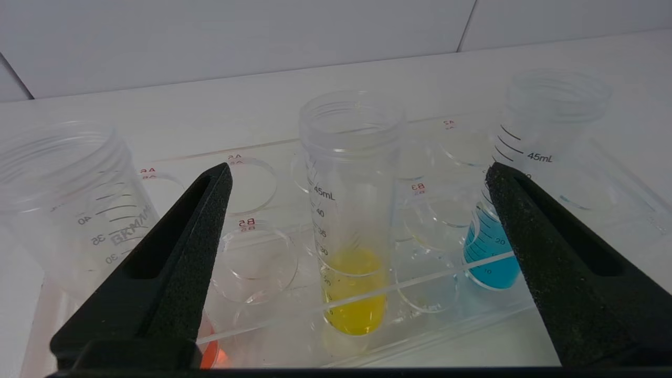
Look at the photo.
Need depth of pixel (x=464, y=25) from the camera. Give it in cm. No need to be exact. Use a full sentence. The range from the camera to pixel (x=464, y=25) is 44 cm.
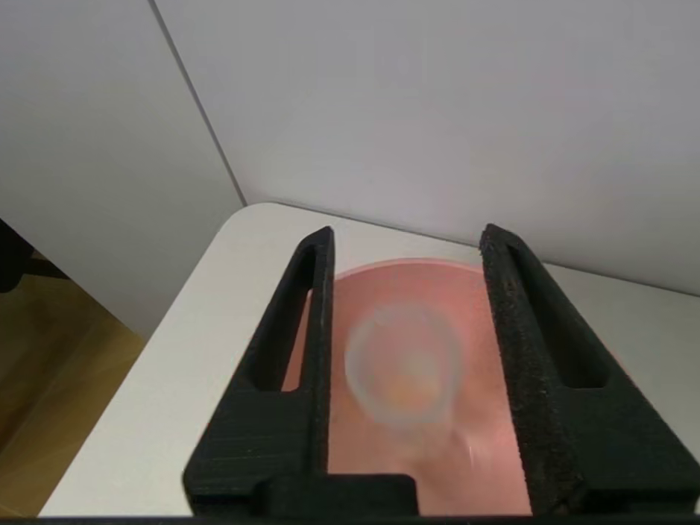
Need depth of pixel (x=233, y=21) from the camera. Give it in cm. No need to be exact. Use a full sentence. The range from the camera to pixel (x=233, y=21) is 22 cm.
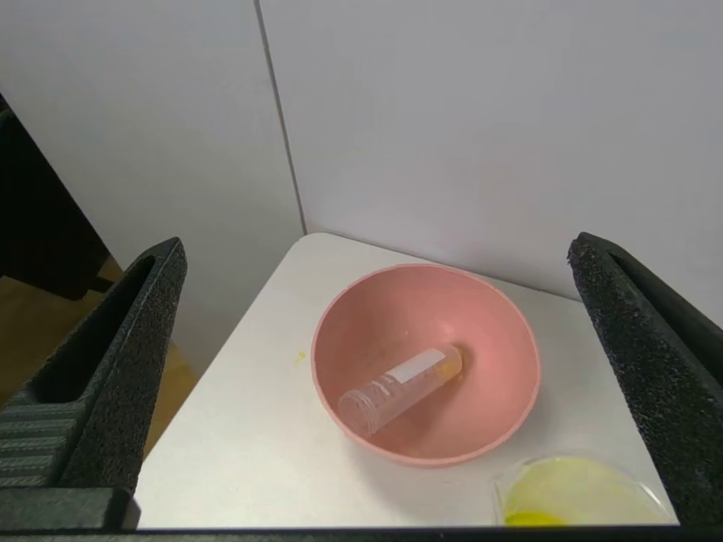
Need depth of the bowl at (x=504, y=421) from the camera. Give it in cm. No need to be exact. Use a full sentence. The range from the camera to the bowl at (x=504, y=421) is 30 cm.
